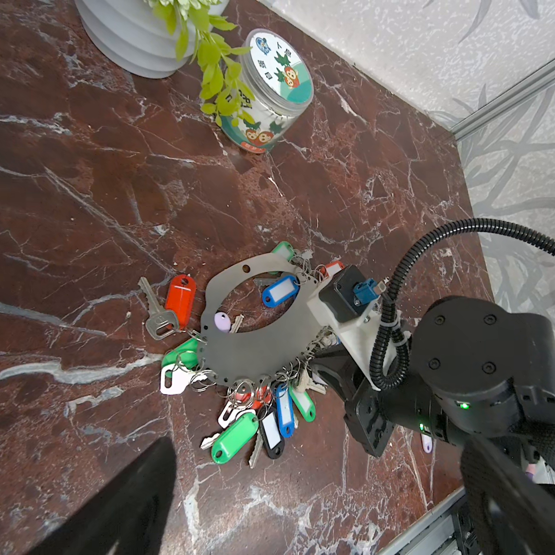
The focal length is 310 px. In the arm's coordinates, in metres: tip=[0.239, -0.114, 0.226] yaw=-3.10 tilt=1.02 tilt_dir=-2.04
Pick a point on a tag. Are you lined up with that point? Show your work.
Tag: at (239, 432)
Where the gripper would land if lowered straight down: (147, 427)
Error right in the picture ≈ 0.078 m
Error up in the picture ≈ -0.007 m
Picture right, in the arm's axes = (cos(yaw), sin(yaw)) = (cos(-3.10), sin(-3.10)) = (-0.999, -0.042)
Picture up, in the arm's axes = (-sin(yaw), cos(yaw)) = (0.042, -0.999)
Move = error right · picture right + error up · picture up = 0.078 · (-0.999, -0.042) + (-0.007) · (0.042, -0.999) = (-0.078, 0.004) m
New position = tip + move = (0.239, -0.114) + (-0.078, 0.004) = (0.161, -0.110) m
Distance to move = √((-0.078)² + 0.004²) = 0.078 m
Lined up (within 0.02 m)? 0.078 ≥ 0.02, so no
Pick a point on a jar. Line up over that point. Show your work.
Jar: at (276, 76)
Where the gripper would land if lowered straight down: (147, 427)
Error right in the picture ≈ 0.046 m
Error up in the picture ≈ 0.309 m
Picture right, in the arm's axes = (cos(yaw), sin(yaw)) = (cos(-3.10), sin(-3.10)) = (-0.999, -0.042)
Picture up, in the arm's axes = (-sin(yaw), cos(yaw)) = (0.042, -0.999)
Move = error right · picture right + error up · picture up = 0.046 · (-0.999, -0.042) + 0.309 · (0.042, -0.999) = (-0.033, -0.311) m
New position = tip + move = (0.239, -0.114) + (-0.033, -0.311) = (0.206, -0.425) m
Distance to move = √((-0.033)² + (-0.311)²) = 0.313 m
Lined up before moving (within 0.02 m)? 0.313 ≥ 0.02, so no
